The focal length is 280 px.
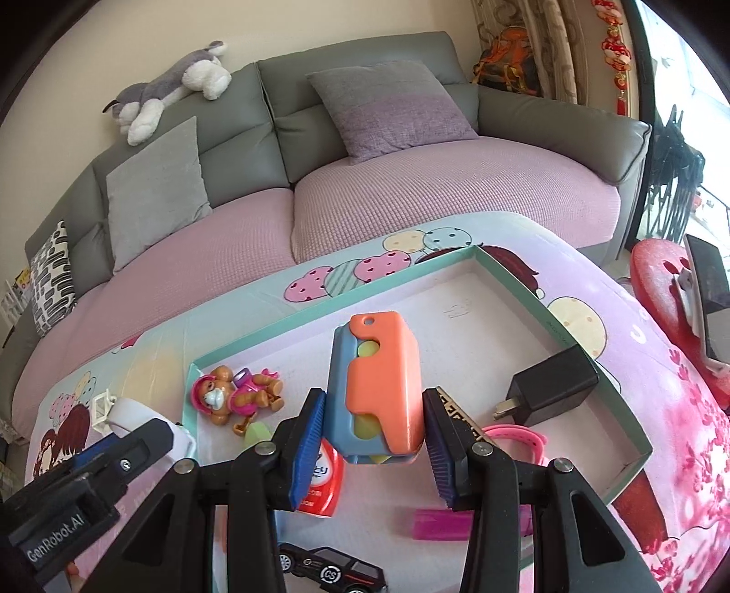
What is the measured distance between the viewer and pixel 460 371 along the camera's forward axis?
0.196m

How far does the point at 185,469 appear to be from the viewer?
6.2 centimetres

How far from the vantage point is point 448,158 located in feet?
1.809

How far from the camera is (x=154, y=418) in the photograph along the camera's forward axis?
0.108 metres

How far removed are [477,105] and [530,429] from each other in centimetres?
112.9

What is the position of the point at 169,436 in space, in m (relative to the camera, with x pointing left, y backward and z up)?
(0.107, -0.112, -0.061)

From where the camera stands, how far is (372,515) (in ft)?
0.467

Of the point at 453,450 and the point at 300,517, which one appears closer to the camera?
the point at 453,450

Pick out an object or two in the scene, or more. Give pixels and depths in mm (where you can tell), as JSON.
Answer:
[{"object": "black charger", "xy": [552, 392], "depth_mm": 129}, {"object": "pink strap", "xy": [520, 438], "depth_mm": 143}, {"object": "magenta block", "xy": [443, 525], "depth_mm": 123}, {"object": "tray", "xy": [511, 283], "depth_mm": 214}, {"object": "red tube", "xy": [324, 484], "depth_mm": 144}, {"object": "black toy car", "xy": [333, 570]}]

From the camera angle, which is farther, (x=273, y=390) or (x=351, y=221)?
(x=351, y=221)

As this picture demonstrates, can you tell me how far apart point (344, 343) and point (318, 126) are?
33.61 inches

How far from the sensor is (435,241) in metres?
0.319

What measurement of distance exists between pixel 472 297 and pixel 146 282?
2.090 ft

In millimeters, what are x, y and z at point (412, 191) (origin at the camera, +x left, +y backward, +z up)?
(-74, -447, 227)

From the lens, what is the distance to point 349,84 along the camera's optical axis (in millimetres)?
601

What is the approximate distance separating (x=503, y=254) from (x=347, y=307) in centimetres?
17.4

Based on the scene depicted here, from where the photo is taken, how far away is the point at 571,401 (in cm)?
13.5

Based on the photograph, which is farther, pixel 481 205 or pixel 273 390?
pixel 481 205
